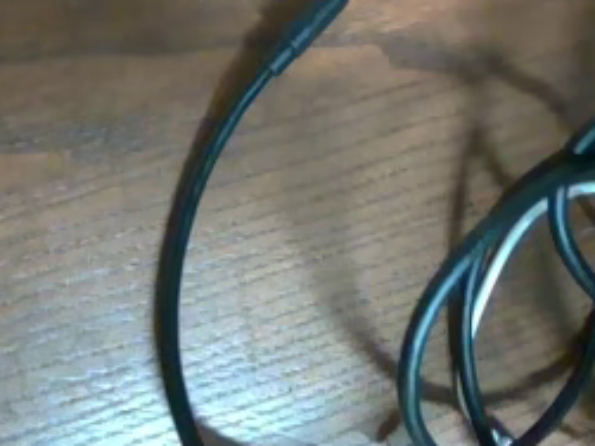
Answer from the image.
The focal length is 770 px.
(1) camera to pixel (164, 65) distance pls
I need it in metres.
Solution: Pixel (164, 65) sits about 0.178 metres away.
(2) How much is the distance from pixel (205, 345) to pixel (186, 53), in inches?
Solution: roughly 2.7 inches
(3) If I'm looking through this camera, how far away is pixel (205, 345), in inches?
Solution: I'd say 7.2 inches.
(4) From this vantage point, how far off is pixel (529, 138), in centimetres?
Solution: It's 20.8 centimetres away.
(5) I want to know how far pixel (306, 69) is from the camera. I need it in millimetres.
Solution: 188 millimetres.
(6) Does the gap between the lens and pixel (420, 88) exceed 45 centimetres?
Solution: No
